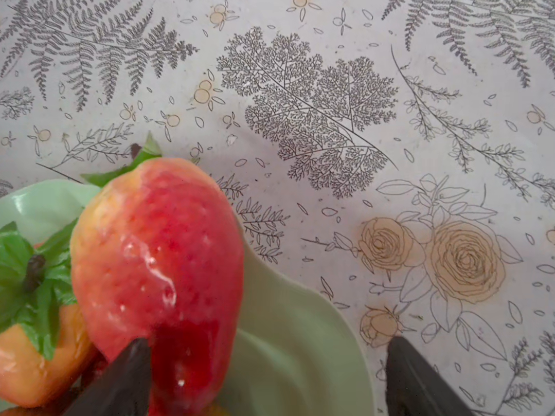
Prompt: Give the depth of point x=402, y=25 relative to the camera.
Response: In this image, the depth of point x=402, y=25 is roughly 22.5 centimeters.

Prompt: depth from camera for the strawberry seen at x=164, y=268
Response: The z-distance from the camera to the strawberry seen at x=164, y=268 is 10.2 centimeters.

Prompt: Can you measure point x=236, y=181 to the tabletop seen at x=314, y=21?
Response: Measured point to point, point x=236, y=181 and the tabletop seen at x=314, y=21 are 12.0 centimeters apart.

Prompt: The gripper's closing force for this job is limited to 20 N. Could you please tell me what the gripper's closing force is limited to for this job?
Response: The gripper's closing force is limited to 20 N.

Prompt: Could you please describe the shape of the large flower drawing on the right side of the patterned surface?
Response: Roughly round

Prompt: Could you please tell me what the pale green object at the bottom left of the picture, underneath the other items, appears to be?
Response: A bowl or dish

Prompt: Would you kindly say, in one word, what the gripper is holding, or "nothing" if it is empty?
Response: Nothing

